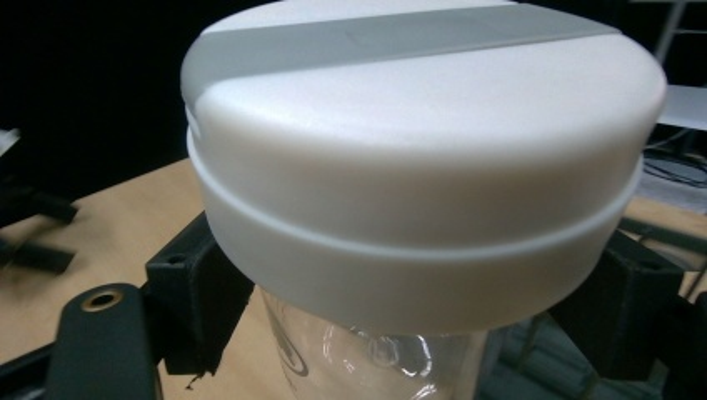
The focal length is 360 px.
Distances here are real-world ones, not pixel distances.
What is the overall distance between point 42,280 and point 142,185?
18.2 centimetres

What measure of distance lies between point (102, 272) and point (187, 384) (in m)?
0.174

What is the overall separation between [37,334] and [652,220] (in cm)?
54.9

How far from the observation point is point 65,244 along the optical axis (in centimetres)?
38.0

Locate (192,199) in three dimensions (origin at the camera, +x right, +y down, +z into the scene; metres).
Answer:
(-0.199, -0.001, 0.449)

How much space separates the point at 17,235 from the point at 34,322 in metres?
0.167

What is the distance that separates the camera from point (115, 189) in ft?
1.576

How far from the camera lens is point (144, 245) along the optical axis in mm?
382

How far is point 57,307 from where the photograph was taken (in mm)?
300

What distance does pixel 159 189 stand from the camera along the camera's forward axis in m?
0.477

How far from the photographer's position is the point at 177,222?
41.3cm

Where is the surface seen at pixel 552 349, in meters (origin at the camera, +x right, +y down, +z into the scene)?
(0.124, 0.093, 0.223)

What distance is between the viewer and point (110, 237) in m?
0.392

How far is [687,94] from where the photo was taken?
145.1 cm

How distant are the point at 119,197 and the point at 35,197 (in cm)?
9.1

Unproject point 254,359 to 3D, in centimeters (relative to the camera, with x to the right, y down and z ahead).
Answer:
(-6.9, 11.2, 25.4)

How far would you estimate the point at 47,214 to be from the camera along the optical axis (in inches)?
15.43
